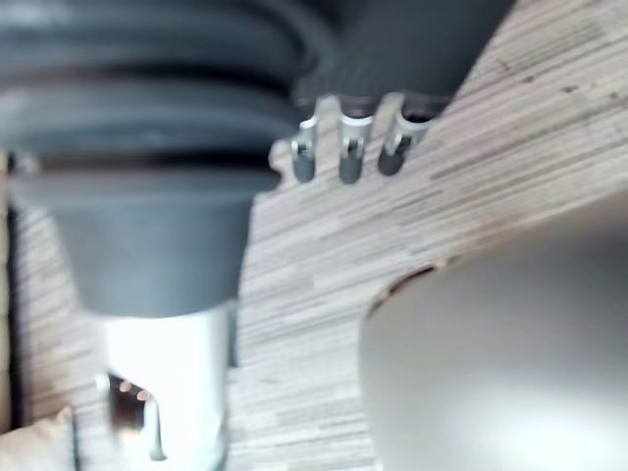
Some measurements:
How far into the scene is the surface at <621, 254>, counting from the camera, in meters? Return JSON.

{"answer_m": 0.113}

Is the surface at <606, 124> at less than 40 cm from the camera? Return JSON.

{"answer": false}

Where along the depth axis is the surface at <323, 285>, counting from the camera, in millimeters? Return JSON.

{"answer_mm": 680}

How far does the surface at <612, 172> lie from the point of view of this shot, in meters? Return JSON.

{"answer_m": 0.503}

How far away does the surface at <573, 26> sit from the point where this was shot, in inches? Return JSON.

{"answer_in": 21.8}

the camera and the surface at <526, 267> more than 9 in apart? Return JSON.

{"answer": false}

